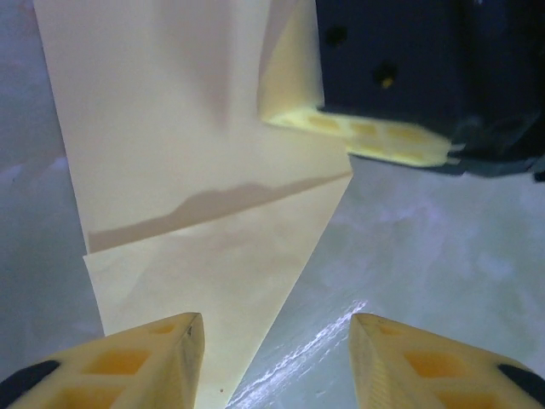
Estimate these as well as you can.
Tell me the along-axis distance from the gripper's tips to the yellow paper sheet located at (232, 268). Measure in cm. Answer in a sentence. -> Projected onto the approach axis, the distance from the fingertips to the yellow paper sheet located at (232, 268) comes to 3.8 cm.
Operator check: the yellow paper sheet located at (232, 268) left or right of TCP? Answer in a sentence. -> Relative to the gripper, the yellow paper sheet located at (232, 268) is on the left.
